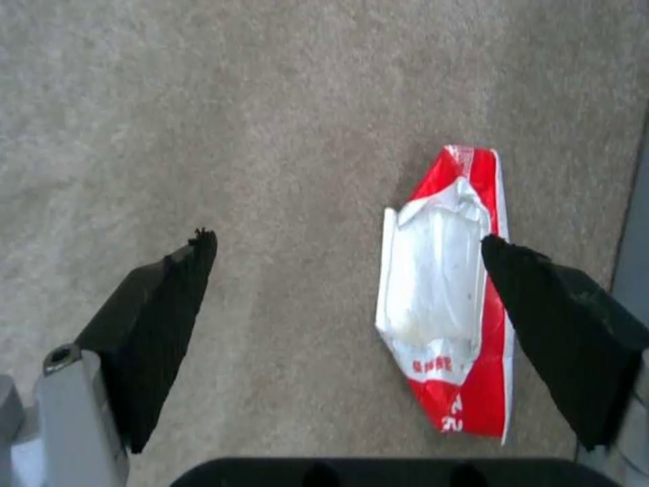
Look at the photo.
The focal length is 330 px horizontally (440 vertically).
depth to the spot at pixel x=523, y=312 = 4.1 inches
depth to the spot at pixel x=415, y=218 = 9.2 inches
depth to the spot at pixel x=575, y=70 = 11.2 inches
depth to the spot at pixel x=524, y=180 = 10.7 inches
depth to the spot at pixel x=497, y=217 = 9.9 inches
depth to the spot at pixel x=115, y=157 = 9.2 inches
